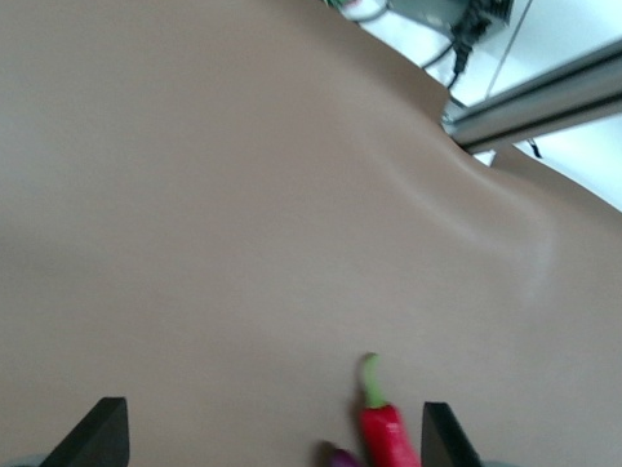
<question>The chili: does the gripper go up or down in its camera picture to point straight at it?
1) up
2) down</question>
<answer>2) down</answer>
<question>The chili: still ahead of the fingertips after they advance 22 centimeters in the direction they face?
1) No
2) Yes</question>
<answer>2) Yes</answer>
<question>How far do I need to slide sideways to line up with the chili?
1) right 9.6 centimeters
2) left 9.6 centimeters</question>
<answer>1) right 9.6 centimeters</answer>
